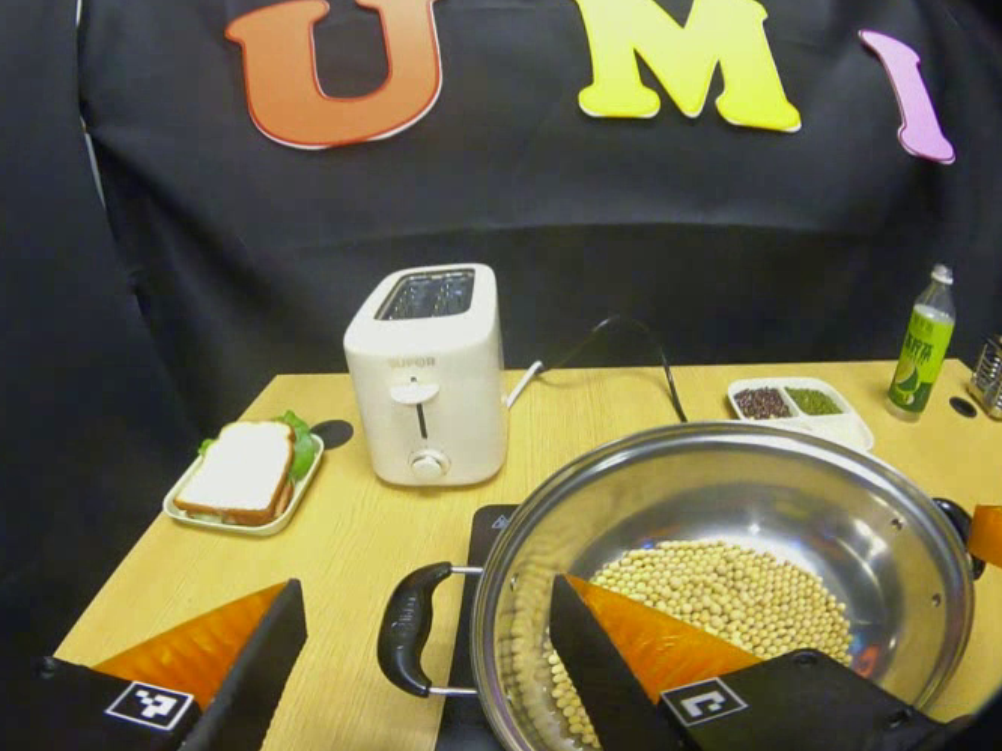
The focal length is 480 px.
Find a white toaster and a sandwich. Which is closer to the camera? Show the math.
White toaster: pixel (428, 372), depth ~ 35.3 cm
Sandwich: pixel (244, 476), depth ~ 39.1 cm
Depths: 35.3 < 39.1
Answer: white toaster
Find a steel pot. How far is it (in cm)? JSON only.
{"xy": [756, 485], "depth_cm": 24.7}
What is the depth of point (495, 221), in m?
0.57
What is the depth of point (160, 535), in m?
0.37
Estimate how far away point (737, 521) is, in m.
0.25
